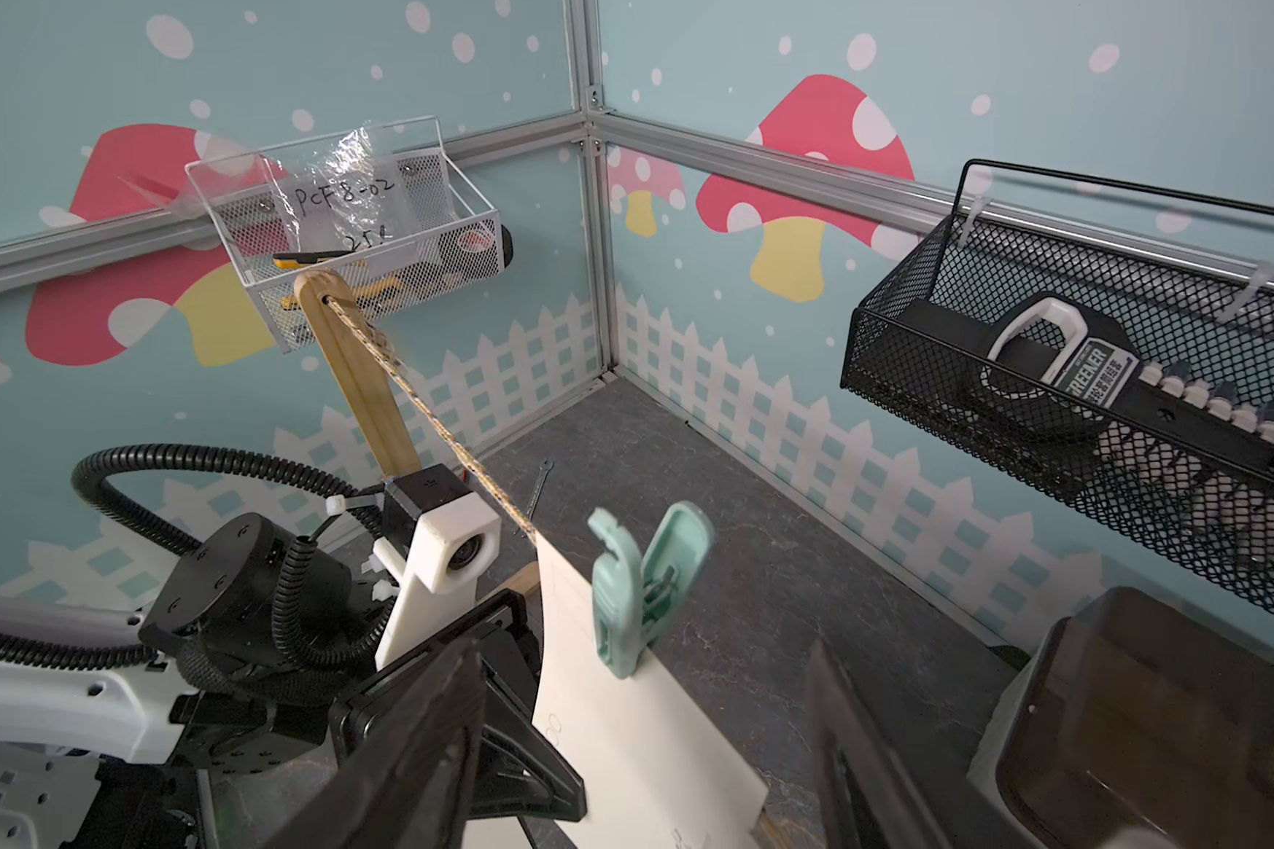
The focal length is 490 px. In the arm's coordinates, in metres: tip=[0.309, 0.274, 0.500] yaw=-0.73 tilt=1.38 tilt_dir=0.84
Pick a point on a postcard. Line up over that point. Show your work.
Postcard: at (631, 731)
Where the gripper would land: (643, 837)
Offset right in the picture ≈ -0.004 m
Offset up in the picture ≈ 0.023 m
Picture right, in the arm's axes = (cos(yaw), sin(yaw)) = (cos(-0.73), sin(-0.73)) = (0.745, -0.667)
Picture up, in the arm's axes = (-sin(yaw), cos(yaw)) = (0.667, 0.745)
Move = offset right × picture right + offset up × picture up = -0.004 × (0.745, -0.667) + 0.023 × (0.667, 0.745) = (0.012, 0.020) m
Goal = tip + move = (0.309, 0.274) + (0.012, 0.020) = (0.321, 0.294) m
Length of the move = √(0.012² + 0.020²) = 0.023 m
Already lined up (within 0.02 m)? 0.023 ≥ 0.02, so no
